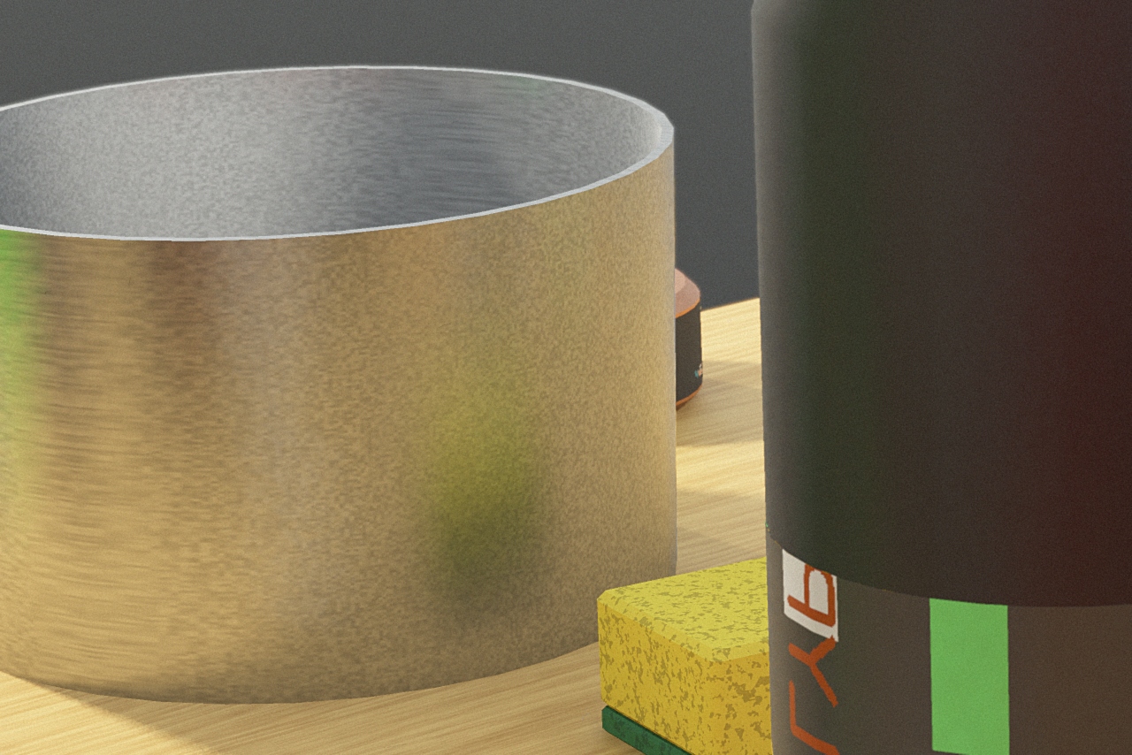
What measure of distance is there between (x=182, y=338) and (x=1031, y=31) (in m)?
0.456

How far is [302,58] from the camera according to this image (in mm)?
5100

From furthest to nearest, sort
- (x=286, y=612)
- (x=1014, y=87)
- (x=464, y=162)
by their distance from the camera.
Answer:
(x=464, y=162), (x=286, y=612), (x=1014, y=87)

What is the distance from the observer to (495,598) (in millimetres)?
1046

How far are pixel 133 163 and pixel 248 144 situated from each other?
0.033 metres

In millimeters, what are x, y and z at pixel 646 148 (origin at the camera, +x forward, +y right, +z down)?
(1126, 21, -59)

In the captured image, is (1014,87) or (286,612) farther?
(286,612)

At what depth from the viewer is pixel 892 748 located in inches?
24.42

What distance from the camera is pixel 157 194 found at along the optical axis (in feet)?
3.912

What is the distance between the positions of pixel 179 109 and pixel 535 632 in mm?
215

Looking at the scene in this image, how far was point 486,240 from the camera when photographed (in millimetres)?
1020

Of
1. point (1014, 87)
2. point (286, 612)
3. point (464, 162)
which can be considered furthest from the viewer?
point (464, 162)

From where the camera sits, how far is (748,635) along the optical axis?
3.173 feet

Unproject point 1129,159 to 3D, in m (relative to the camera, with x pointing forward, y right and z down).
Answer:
(0.587, 0.076, -0.030)

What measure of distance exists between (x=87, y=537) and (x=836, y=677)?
1.439 ft

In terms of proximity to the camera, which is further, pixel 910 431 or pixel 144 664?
pixel 144 664

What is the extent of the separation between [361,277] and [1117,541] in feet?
1.408

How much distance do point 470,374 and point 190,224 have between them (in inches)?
7.63

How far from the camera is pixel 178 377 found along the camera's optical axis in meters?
1.016

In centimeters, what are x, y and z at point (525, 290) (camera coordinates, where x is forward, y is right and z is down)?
(103.1, -1.0, -2.1)

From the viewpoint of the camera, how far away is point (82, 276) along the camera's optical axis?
1.016 meters

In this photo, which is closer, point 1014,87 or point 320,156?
point 1014,87

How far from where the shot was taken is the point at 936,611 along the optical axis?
61.0cm
